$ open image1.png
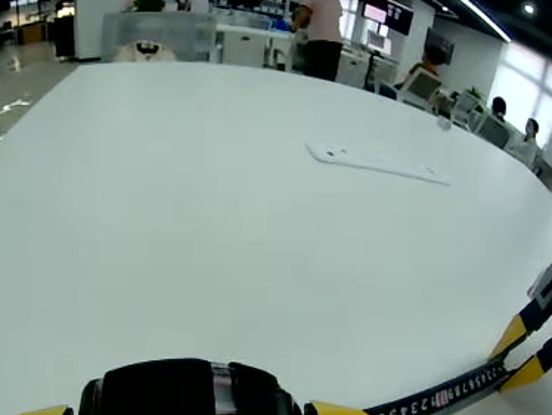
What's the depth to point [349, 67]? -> 3.48 m
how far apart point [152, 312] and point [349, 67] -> 3.88 m
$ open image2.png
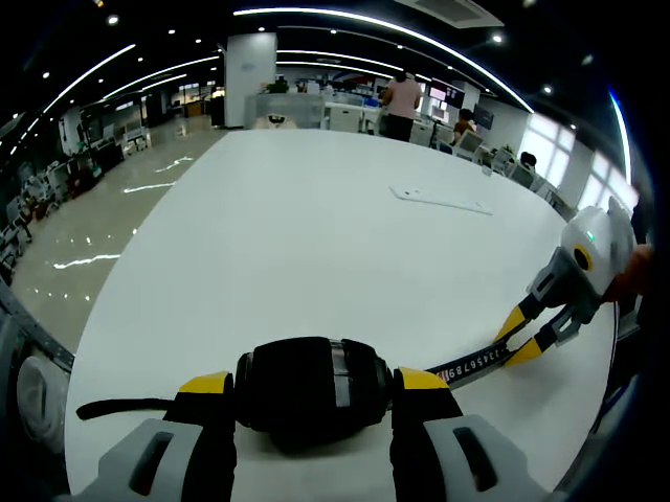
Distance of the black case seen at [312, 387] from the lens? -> 0.08 m
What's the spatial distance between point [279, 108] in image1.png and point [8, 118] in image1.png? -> 2.90 m
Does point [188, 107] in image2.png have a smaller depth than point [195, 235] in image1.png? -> No
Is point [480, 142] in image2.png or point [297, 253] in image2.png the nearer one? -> Point [297, 253] in image2.png
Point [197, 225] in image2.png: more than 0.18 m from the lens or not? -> Yes
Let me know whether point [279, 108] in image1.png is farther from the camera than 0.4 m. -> Yes
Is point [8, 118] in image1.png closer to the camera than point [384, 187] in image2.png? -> No
